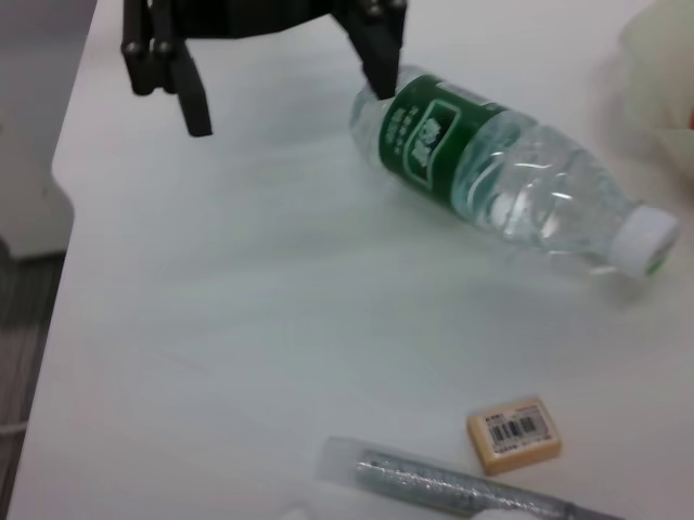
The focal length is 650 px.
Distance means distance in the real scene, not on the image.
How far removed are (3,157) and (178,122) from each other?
0.941 metres

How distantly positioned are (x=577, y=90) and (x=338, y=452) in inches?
11.24

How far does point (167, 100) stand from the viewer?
47.4cm

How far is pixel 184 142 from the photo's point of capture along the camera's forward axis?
1.438 ft

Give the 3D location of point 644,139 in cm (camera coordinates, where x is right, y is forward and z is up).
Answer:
(17.0, 38.8, 7.2)

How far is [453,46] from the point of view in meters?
0.479

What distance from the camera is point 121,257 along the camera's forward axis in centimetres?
37.2

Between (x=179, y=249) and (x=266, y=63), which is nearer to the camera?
(x=179, y=249)

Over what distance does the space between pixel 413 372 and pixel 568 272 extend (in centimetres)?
9.6

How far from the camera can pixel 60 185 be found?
0.422m

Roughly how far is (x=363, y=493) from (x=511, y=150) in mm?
171

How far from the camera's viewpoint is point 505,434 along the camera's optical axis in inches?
10.32

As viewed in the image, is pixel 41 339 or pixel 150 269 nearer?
pixel 150 269

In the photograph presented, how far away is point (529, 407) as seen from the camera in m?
0.269

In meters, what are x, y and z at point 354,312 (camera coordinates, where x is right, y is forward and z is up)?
(0.000, 0.327, -0.025)

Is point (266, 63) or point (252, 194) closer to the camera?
point (252, 194)

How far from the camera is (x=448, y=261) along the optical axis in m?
0.343

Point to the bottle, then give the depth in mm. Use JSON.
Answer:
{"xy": [493, 174], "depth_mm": 318}
